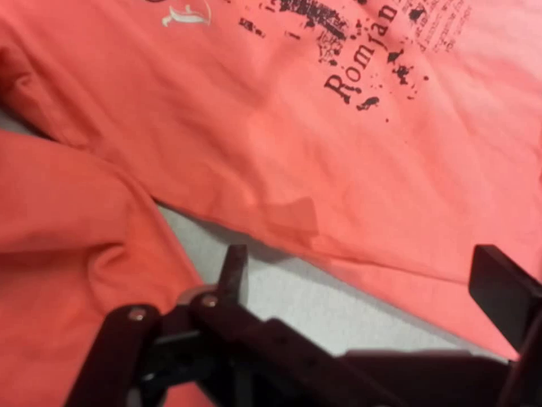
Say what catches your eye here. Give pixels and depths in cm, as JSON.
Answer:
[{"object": "dark lettering", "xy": [361, 60], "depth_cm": 27.3}]

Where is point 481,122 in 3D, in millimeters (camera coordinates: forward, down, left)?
(292, -57, -149)

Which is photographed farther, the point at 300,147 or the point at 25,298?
the point at 300,147

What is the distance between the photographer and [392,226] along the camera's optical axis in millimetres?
260

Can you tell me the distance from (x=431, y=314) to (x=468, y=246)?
5.5 centimetres

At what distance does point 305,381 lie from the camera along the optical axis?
0.079 meters

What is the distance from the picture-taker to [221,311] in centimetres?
11.1

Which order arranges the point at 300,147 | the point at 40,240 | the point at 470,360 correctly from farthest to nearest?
the point at 300,147, the point at 40,240, the point at 470,360

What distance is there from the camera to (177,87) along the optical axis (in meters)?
0.233

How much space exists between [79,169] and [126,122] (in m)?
0.035

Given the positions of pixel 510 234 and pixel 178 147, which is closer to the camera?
pixel 178 147

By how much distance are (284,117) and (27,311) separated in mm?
168

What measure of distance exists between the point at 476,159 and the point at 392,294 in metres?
0.116

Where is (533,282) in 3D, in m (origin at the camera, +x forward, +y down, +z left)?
(0.125, 0.024, -0.080)

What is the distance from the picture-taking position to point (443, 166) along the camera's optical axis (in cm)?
27.7

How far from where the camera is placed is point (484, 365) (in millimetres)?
92

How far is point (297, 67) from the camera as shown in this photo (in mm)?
257

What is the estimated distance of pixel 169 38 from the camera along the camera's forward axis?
0.236m
